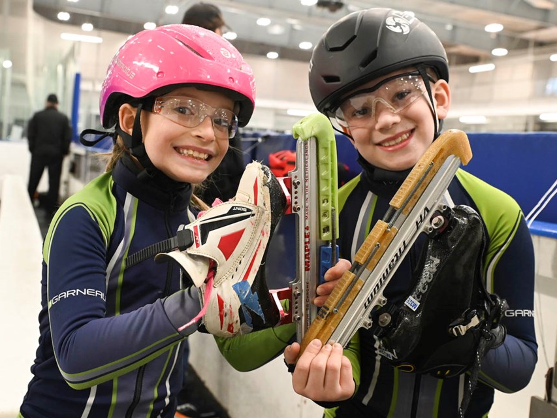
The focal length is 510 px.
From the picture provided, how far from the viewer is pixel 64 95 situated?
430 inches

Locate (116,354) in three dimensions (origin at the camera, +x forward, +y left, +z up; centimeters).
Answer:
(89, 28, -25)

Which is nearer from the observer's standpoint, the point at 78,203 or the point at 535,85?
the point at 78,203

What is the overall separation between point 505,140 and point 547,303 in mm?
790

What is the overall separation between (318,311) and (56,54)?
576 inches

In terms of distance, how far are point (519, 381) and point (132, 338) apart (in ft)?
2.54

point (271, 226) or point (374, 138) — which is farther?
point (374, 138)

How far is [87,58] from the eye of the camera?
13.6 m

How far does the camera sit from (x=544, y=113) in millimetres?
12369

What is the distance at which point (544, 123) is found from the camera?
1229 centimetres

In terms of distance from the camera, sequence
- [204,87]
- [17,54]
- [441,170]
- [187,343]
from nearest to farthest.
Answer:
[441,170] → [204,87] → [187,343] → [17,54]

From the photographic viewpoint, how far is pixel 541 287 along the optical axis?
167 cm

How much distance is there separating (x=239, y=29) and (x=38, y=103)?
227 inches

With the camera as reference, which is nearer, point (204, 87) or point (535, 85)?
point (204, 87)

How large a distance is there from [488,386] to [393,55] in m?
0.77

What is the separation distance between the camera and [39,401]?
1.13 metres

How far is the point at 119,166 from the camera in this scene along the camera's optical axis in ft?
3.81

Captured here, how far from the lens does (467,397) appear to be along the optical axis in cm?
98

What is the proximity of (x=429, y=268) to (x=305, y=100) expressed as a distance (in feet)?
49.8

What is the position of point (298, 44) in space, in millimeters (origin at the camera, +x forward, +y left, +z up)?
(14990, -601, 4888)

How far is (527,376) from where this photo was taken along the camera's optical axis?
1041mm

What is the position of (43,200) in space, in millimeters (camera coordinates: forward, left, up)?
(8761, 4064, 152)

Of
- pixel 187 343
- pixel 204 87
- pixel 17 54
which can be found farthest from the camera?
pixel 17 54
